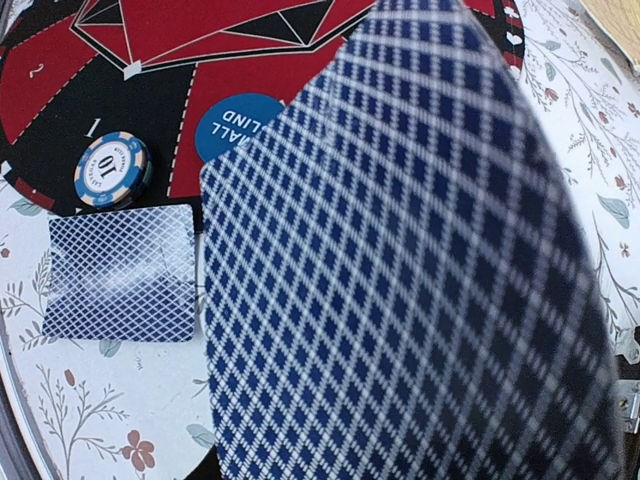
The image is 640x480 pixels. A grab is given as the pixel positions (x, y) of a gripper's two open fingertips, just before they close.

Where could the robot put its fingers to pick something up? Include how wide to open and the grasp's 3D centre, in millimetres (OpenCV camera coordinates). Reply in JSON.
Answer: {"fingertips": [[67, 207], [178, 167]], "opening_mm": 67, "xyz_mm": [-100, -25, 147]}

